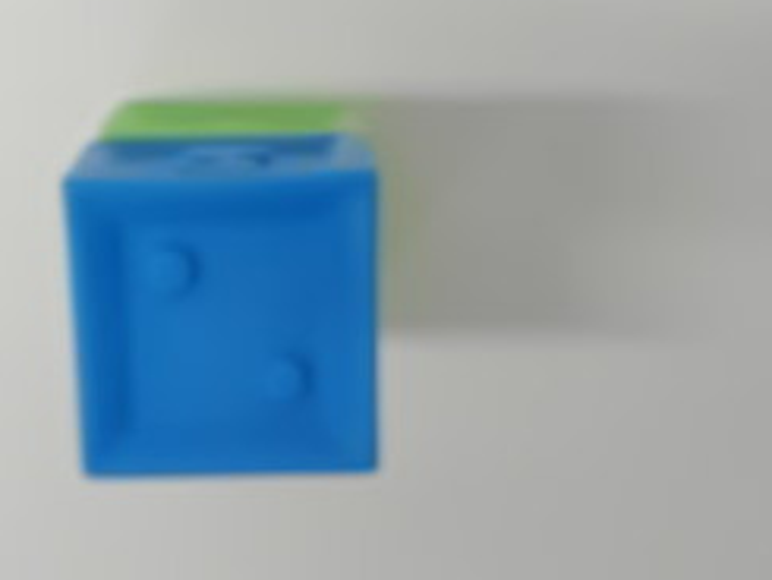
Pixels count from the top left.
**How wide do my fingers need to spread to hold the blue cube @ (218, 253) in meters?**
0.051 m

